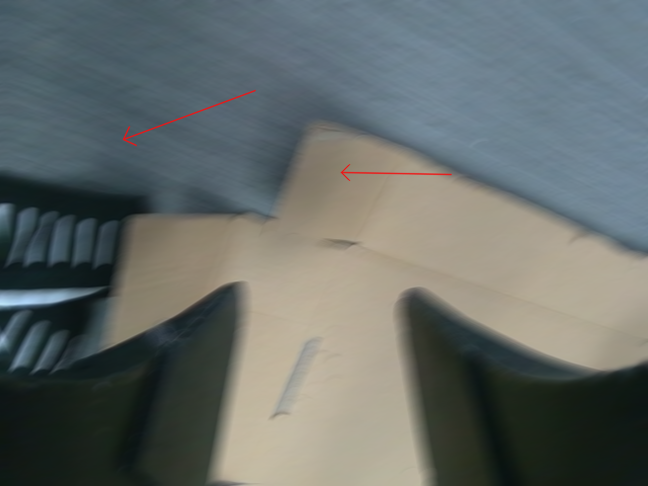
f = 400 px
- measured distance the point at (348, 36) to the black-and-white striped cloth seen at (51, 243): 16.5 cm.
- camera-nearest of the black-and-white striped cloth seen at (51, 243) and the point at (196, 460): The point at (196, 460).
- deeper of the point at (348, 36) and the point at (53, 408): The point at (348, 36).
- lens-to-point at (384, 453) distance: 28.1 cm.
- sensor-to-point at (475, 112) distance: 20.9 cm.
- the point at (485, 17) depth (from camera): 19.3 cm.
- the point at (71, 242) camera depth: 17.6 cm.
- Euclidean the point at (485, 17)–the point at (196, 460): 22.1 cm.
